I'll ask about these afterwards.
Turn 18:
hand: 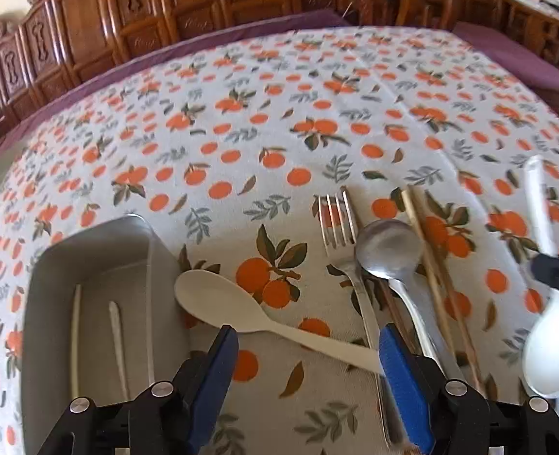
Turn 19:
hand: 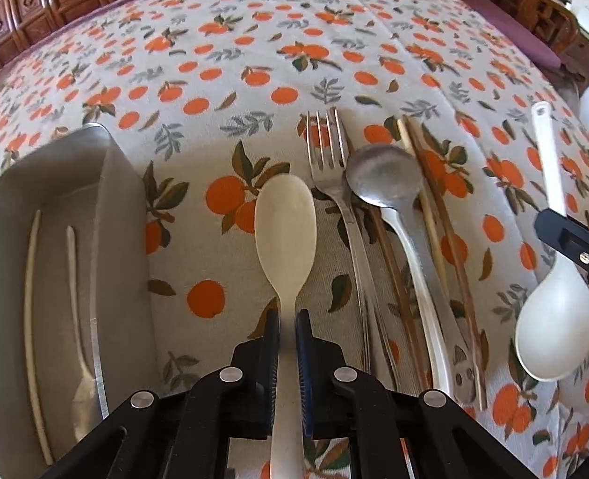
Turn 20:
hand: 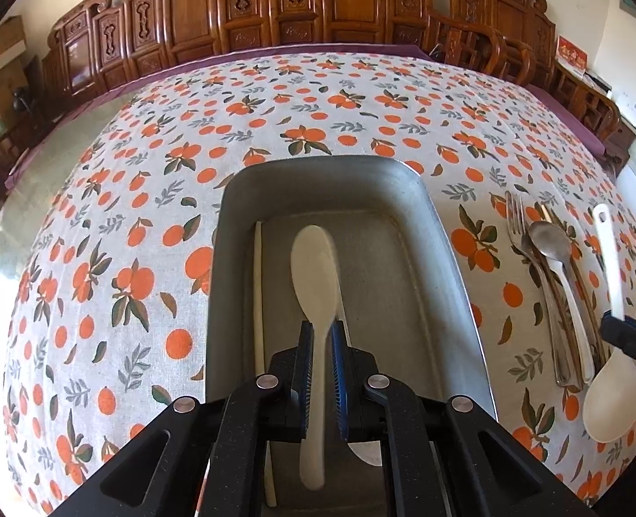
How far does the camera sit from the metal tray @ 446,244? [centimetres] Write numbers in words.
Thirteen centimetres.

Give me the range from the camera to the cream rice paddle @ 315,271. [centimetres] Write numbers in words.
Fifteen centimetres.

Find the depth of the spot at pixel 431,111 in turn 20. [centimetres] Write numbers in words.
Thirty-one centimetres.

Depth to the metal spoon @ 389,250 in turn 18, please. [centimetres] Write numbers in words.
Eighteen centimetres.

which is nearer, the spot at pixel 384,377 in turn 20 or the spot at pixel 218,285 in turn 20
The spot at pixel 384,377 in turn 20.

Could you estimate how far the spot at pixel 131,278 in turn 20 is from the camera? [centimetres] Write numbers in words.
Eighteen centimetres.

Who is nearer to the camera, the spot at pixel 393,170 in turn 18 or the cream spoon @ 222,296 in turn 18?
The cream spoon @ 222,296 in turn 18.

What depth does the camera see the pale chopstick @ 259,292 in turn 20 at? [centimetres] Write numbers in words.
Seventeen centimetres.

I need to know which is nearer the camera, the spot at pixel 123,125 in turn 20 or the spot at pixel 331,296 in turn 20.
The spot at pixel 331,296 in turn 20.

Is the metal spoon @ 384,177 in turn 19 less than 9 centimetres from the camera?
No.

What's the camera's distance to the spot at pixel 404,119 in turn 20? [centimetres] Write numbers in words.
Twenty-nine centimetres.

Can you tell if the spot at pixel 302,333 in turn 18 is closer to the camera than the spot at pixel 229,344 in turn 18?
No.

